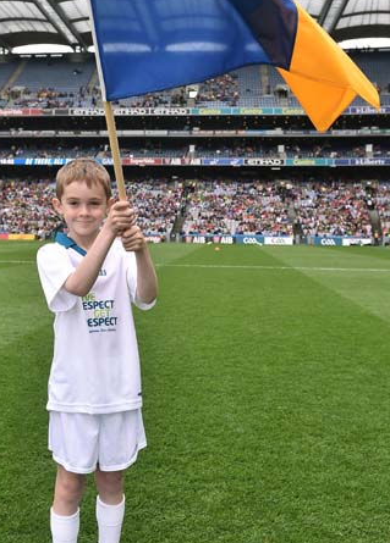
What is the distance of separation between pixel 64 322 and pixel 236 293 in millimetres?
11891

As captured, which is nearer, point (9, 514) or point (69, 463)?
point (69, 463)

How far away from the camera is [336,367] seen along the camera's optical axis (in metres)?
7.46

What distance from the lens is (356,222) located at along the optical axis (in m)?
54.2

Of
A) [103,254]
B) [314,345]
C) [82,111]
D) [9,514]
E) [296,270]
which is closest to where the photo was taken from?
[103,254]

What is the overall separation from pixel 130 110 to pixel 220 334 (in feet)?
171

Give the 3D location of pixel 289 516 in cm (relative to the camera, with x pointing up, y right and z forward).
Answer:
(-143, 55, 368)

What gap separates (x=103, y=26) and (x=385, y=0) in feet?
180

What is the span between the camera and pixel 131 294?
292 centimetres

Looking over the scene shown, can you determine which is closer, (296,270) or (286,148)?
(296,270)

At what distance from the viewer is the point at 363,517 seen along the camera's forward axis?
3.69 meters

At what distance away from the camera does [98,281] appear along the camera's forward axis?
2792mm

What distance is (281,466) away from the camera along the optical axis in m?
4.45

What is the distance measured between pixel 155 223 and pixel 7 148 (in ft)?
64.9

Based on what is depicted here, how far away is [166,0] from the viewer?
356 cm

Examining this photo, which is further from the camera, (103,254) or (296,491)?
(296,491)

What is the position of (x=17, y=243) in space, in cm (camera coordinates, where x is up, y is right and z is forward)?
(196, -1232, 4287)

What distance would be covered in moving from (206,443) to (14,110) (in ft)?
199

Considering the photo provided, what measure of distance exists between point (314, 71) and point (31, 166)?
6222 cm

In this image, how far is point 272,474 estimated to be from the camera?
4.32m

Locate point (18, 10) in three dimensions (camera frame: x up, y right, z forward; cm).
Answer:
(2234, -1504, 5214)

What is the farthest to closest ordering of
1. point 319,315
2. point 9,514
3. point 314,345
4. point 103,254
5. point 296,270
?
point 296,270, point 319,315, point 314,345, point 9,514, point 103,254

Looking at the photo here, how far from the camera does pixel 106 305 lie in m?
2.80
